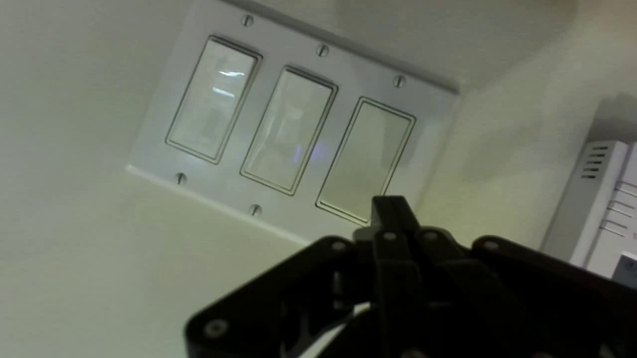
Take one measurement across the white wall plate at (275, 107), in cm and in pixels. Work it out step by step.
True size ~ 16.5 cm
Edge pixels: (160, 80), (424, 184)
Size in pixels = sqrt((424 - 160)**2 + (184 - 80)**2) = 284 px
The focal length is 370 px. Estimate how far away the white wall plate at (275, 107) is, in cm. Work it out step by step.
Distance from the camera = focal length * true size / size in pixels = 370 * 16.5 / 284 = 21.5 cm
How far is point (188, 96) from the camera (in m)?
0.213
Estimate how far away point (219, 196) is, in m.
0.213
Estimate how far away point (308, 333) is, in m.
0.110
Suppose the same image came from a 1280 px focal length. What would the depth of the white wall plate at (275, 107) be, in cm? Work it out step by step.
Distance from the camera = focal length * true size / size in pixels = 1280 * 16.5 / 284 = 74.4 cm
